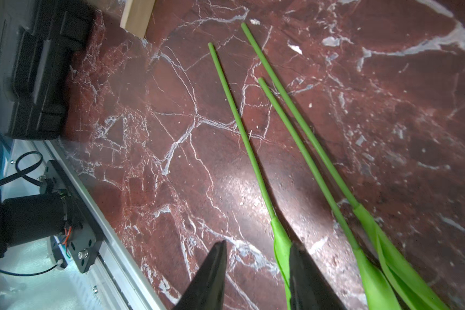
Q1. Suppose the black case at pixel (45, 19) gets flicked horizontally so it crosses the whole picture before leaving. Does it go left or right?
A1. right

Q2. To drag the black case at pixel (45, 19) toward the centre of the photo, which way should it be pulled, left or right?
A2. right

